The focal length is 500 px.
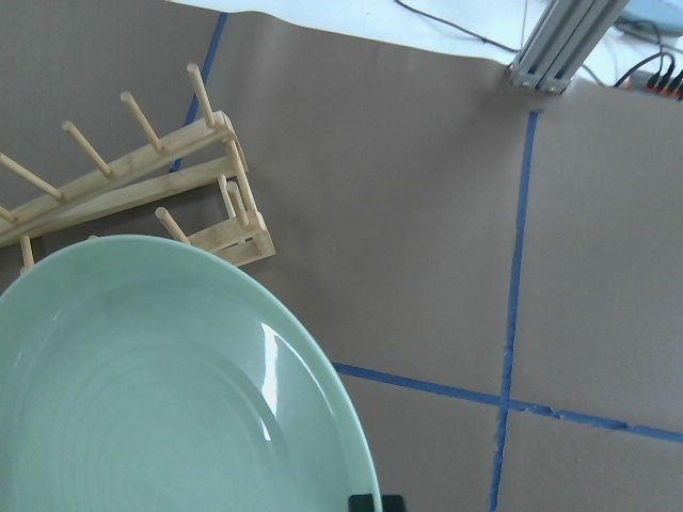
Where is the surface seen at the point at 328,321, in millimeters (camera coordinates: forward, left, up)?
(524, 15, -66)

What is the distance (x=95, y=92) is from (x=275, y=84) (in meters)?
0.214

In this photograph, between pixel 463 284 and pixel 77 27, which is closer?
pixel 463 284

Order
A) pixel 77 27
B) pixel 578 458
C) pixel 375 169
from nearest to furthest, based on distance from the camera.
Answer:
1. pixel 578 458
2. pixel 375 169
3. pixel 77 27

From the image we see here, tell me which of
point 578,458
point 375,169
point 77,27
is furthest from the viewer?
point 77,27

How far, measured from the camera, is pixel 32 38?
1.992 feet

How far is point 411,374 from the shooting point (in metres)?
0.513

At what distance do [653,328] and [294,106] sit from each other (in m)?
0.477

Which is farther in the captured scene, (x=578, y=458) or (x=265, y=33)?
(x=265, y=33)

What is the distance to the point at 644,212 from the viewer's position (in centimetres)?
57.7

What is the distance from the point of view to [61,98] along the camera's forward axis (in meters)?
0.585

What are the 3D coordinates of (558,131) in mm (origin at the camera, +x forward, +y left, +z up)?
(600, -262, 154)

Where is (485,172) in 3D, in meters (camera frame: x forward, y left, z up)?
(0.580, -0.167, 0.101)

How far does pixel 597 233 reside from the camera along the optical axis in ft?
1.861

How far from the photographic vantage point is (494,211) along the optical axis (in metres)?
0.568

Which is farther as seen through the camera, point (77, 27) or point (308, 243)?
point (77, 27)

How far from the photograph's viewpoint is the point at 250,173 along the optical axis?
567 mm

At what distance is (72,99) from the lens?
585 mm

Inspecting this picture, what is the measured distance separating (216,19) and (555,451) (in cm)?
63.3

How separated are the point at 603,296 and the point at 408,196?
24.1cm

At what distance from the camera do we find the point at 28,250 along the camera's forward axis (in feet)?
1.701

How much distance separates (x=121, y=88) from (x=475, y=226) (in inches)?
17.65

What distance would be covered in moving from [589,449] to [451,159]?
1.124 feet
